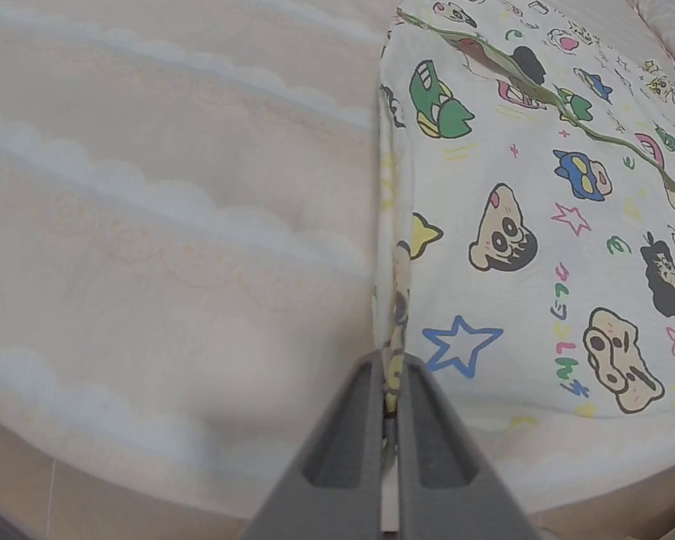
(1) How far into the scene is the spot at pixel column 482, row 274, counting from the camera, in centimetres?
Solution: approx. 12cm
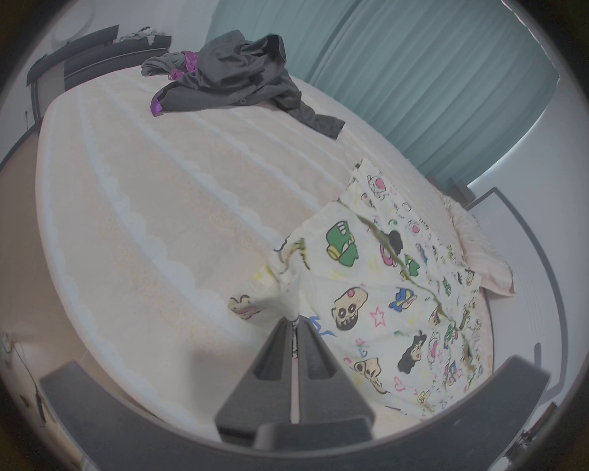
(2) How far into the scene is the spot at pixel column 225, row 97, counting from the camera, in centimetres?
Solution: approx. 22cm
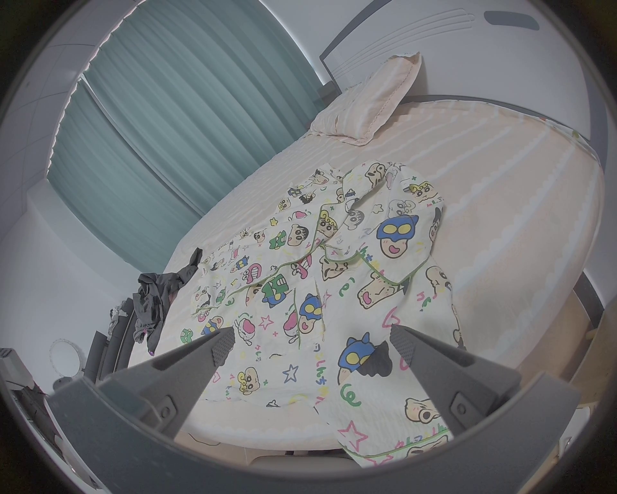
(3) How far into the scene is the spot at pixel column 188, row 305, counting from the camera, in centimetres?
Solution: approx. 43cm
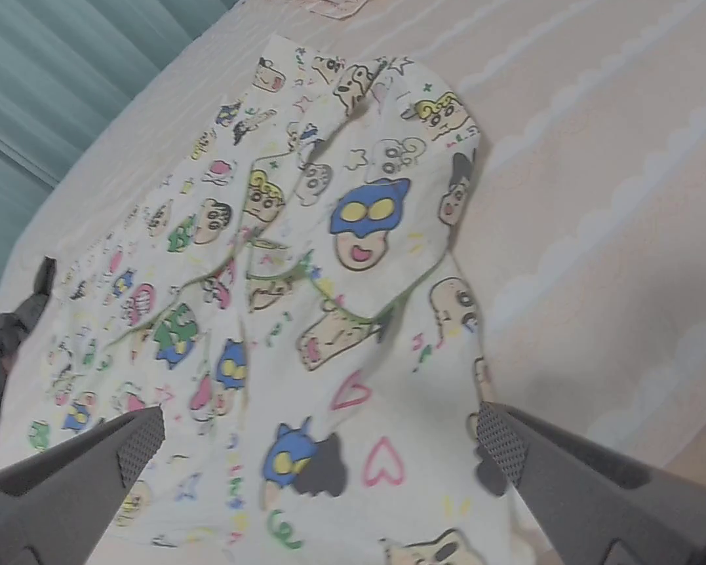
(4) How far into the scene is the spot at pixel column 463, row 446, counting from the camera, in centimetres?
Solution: approx. 14cm
